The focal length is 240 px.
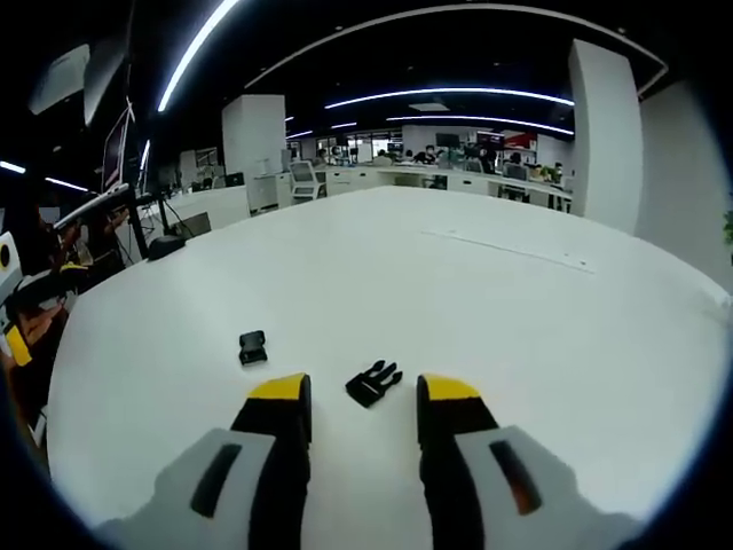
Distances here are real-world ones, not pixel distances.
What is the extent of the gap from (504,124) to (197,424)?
602.2 centimetres

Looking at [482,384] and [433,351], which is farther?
[433,351]

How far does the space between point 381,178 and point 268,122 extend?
3.25 meters

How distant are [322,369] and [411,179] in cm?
295.2

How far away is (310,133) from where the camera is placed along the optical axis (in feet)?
17.10

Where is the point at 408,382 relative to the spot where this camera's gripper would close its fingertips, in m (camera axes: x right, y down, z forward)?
(0.015, 0.010, 0.006)

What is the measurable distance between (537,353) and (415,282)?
139mm

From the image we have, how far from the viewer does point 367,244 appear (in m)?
0.34

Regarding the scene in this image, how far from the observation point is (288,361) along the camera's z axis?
5.91 inches

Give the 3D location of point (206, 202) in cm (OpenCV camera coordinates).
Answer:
(-127.0, -57.5, 156.0)

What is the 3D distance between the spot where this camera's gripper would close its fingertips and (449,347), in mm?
56

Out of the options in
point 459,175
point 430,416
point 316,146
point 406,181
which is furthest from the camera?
point 316,146

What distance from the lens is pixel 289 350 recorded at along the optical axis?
0.16 meters

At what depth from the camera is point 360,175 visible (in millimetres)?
2707

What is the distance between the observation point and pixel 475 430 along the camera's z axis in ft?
0.21

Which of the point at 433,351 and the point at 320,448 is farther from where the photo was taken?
the point at 433,351

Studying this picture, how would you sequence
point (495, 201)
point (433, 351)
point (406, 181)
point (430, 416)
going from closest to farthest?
point (430, 416)
point (433, 351)
point (495, 201)
point (406, 181)

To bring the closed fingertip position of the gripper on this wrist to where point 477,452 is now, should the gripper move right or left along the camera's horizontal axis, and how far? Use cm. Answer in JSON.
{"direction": "right", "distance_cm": 2.2}

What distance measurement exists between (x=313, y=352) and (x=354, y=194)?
28.69 inches

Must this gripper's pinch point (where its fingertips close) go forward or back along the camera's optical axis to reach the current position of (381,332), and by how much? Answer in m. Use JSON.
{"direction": "forward", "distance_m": 0.048}

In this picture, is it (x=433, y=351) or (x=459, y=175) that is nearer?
(x=433, y=351)

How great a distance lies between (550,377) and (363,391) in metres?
0.13

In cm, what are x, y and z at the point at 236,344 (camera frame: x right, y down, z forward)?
(-10.1, 5.5, 16.3)

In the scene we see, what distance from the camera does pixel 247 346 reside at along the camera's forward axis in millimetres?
151

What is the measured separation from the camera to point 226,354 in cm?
15.2

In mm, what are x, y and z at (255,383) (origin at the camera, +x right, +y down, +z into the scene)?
(-70, 70, 131)

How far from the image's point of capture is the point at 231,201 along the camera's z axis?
1.71 meters
